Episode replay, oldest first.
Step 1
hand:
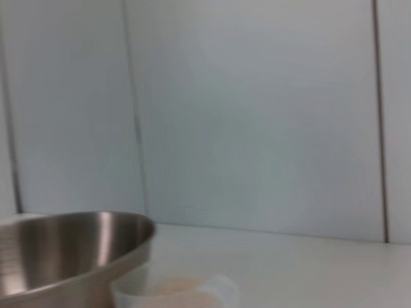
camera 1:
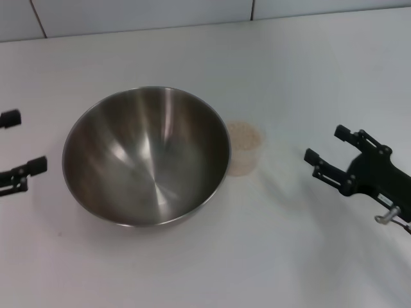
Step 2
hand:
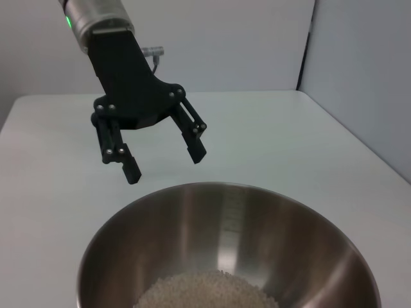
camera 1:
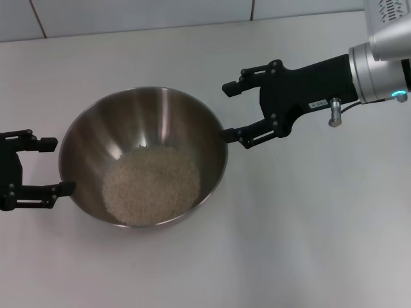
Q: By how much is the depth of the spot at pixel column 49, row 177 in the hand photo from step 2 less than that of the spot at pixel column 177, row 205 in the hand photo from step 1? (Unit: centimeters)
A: 14.0 centimeters
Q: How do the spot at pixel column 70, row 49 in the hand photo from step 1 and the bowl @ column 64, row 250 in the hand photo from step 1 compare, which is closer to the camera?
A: The bowl @ column 64, row 250 in the hand photo from step 1
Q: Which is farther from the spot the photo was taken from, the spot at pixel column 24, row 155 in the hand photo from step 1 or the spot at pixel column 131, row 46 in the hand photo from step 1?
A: The spot at pixel column 24, row 155 in the hand photo from step 1
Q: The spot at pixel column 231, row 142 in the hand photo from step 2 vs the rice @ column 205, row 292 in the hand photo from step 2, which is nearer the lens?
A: The rice @ column 205, row 292 in the hand photo from step 2
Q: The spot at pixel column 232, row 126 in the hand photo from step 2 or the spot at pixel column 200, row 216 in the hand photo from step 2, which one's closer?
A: The spot at pixel column 200, row 216 in the hand photo from step 2
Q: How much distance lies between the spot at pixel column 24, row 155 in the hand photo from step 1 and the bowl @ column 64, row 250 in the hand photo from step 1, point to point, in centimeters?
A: Roughly 54.1 centimeters
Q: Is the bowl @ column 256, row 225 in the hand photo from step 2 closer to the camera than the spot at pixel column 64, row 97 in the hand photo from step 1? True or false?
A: True
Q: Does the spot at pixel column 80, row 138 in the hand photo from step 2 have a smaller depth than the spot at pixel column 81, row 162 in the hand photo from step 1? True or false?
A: True
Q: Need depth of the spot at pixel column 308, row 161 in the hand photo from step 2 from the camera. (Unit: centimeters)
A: Roughly 62.1 centimeters
